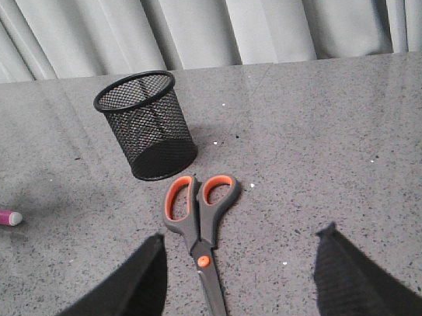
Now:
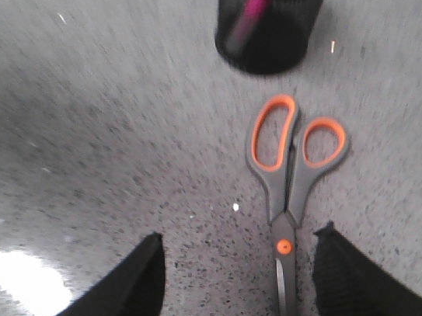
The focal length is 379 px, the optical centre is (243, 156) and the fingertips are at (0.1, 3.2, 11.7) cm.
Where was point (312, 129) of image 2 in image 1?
[209, 186]
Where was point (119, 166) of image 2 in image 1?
[70, 270]
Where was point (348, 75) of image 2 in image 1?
[230, 152]
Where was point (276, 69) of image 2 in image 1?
[179, 169]
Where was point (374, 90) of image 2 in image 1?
[250, 152]
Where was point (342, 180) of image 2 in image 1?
[242, 208]
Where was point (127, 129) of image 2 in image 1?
[75, 246]
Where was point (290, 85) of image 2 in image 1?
[190, 173]
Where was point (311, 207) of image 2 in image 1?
[223, 233]
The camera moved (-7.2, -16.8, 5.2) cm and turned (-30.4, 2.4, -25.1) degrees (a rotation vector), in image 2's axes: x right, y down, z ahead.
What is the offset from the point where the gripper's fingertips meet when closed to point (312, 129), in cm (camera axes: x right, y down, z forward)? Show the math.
In image 1: (209, 186)
Lens distortion: small
Without the rotation = (209, 186) rotated by (30.4, -2.4, 25.1) degrees = (225, -46)
Disparity in y = -46 - 129 = -175 px
Pixels from centre = -46 - 156 = -202 px
Depth = (focal length × move down - pixels from centre × move ahead) / disparity = (379 × (-16.8) - (-202) × 5.2) / (-175) = (-6367.2 - (-1050.4)) / (-175) = -5316.8 / (-175) = 30.4 cm
Right of the camera = (x - centre x) × depth / focal length = (312 - 243) × 30.4 / 379 = 5.5 cm
Down from the camera = (y - centre y) × depth / focal length = (129 - 156) × 30.4 / 379 = -2.2 cm
From the fingertips = (right, down, depth) - fingertips = (5.5, -2.2, 30.4) - (0.1, 3.2, 11.7) = (5.4, -5.4, 18.7) cm
Between the fingers? no
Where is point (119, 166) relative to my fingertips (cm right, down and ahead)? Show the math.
In image 1: (70, 270)
Lens distortion: small
Without the rotation = (70, 270) rotated by (30.4, -2.4, 25.1) degrees = (55, -24)
Disparity in y = -24 - 166 = -190 px
Pixels from centre = -24 - 156 = -180 px
Depth = (focal length × move down - pixels from centre × move ahead) / disparity = (379 × (-16.8) - (-180) × 5.2) / (-190) = (-6367.2 - (-936)) / (-190) = -5431.2 / (-190) = 28.6 cm
Right of the camera = (x - centre x) × depth / focal length = (119 - 243) × 28.6 / 379 = -9.4 cm
Down from the camera = (y - centre y) × depth / focal length = (166 - 156) × 28.6 / 379 = 0.8 cm
From the fingertips = (right, down, depth) - fingertips = (-9.4, 0.8, 28.6) - (0.1, 3.2, 11.7) = (-9.5, -2.4, 16.9) cm
Between the fingers? no
